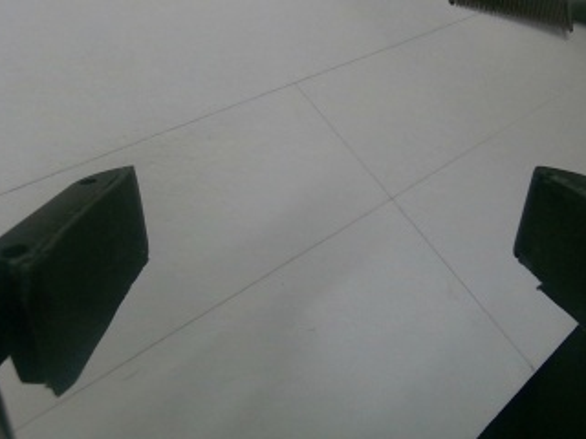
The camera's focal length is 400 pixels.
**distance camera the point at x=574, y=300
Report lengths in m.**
About 0.076 meters.

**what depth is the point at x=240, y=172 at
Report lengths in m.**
About 0.204 meters.

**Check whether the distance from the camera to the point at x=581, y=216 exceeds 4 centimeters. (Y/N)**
Y.

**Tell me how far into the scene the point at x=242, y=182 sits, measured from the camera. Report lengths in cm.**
About 20.2 centimeters.

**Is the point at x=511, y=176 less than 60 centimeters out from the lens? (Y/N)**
Y.

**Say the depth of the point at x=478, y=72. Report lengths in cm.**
About 27.8 centimeters.

